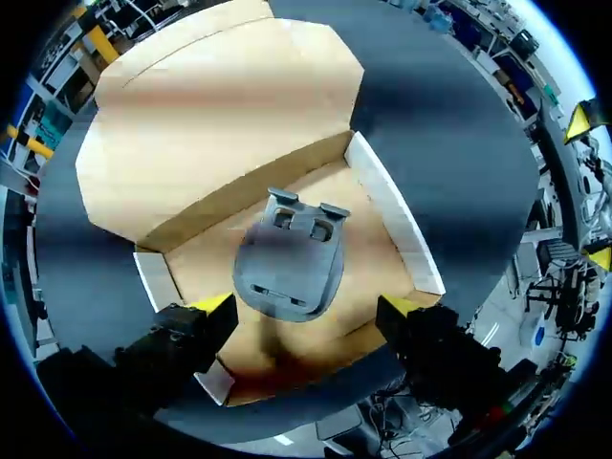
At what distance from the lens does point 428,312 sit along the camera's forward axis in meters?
0.07

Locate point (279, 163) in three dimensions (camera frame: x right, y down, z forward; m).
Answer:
(-0.019, -0.041, 0.132)

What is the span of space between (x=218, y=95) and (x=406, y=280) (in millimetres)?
207

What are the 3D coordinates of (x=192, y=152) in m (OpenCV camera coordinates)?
(-0.075, -0.047, 0.110)

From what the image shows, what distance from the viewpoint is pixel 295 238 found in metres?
0.13

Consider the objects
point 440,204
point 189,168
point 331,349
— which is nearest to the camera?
point 189,168

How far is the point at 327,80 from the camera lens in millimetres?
120

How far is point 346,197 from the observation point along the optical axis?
16.4 centimetres

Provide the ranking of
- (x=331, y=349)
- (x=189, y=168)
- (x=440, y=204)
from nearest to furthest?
1. (x=189, y=168)
2. (x=331, y=349)
3. (x=440, y=204)

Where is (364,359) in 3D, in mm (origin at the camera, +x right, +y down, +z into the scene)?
(51, 120, 146)

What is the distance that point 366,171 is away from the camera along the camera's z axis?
0.14 m

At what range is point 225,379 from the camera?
0.411 feet

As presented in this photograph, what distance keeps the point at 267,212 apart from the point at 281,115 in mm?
68

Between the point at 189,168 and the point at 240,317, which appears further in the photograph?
the point at 240,317

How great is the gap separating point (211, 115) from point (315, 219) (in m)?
0.10

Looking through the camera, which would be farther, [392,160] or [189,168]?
[392,160]

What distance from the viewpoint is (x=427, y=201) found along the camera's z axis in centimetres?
17.2

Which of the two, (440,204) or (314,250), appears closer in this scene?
(314,250)

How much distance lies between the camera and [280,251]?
0.13 metres

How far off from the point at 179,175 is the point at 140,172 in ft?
0.11

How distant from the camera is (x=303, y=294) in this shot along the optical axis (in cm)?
13.0

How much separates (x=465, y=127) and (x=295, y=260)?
0.947 ft

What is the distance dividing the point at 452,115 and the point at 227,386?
1.333 ft
